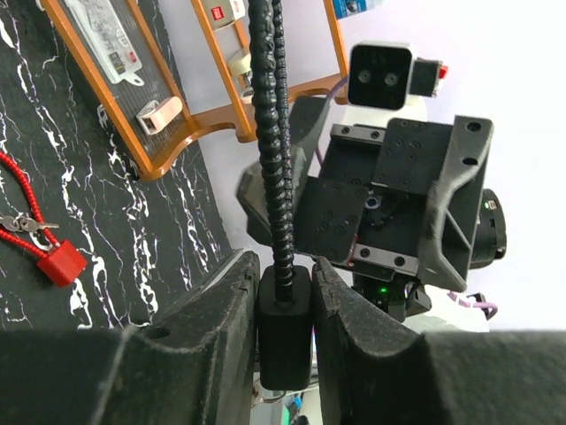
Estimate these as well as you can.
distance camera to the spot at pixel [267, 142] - 9.7 cm.
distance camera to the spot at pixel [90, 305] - 39.5 cm.
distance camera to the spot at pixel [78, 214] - 40.4 cm.
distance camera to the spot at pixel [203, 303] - 9.4 cm.
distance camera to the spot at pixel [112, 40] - 48.0 cm.
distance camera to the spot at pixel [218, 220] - 73.3 cm.
